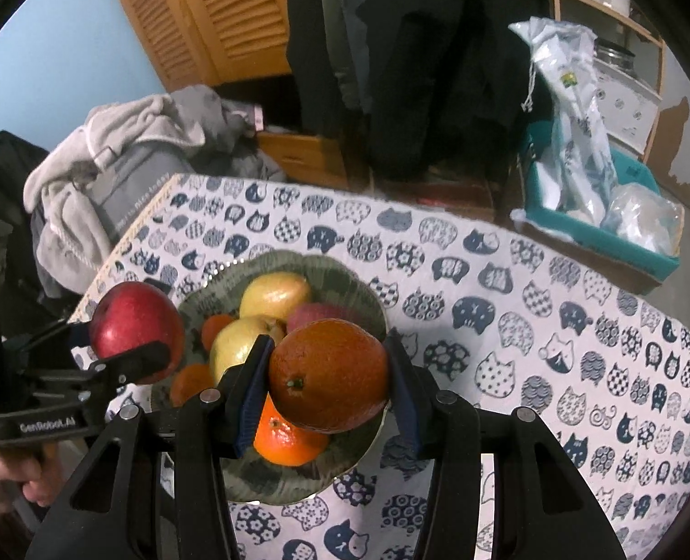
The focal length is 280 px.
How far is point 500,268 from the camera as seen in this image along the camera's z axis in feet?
0.812

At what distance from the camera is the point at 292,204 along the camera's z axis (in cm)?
35.4

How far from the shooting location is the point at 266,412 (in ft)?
0.625

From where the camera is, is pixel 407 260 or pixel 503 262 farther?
pixel 407 260

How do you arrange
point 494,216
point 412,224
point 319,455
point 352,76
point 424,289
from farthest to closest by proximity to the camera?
point 494,216 > point 352,76 > point 412,224 > point 424,289 > point 319,455

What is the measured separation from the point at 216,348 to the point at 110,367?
0.335 feet

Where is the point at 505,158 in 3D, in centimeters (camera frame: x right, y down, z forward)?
(33.0, -24.2, 46.6)

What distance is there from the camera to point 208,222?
396 millimetres

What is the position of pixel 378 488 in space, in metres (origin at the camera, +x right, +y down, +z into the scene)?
(0.028, 0.162, 0.173)

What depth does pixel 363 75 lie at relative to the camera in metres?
0.384

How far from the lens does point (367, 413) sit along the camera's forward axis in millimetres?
96

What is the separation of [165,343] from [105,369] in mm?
44

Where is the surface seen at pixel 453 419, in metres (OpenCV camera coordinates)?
(0.030, 0.038, 0.067)

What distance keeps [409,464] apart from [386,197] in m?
0.710

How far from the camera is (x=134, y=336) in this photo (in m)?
0.130

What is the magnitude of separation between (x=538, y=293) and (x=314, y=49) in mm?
529

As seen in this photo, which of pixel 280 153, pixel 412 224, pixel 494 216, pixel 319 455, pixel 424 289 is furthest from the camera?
pixel 280 153

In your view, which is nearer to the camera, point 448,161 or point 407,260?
point 407,260

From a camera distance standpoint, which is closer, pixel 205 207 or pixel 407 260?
pixel 407 260

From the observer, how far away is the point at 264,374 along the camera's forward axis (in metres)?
0.096

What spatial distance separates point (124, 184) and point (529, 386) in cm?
67.3

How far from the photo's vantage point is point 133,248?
0.393 metres

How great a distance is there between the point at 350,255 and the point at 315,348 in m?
0.227
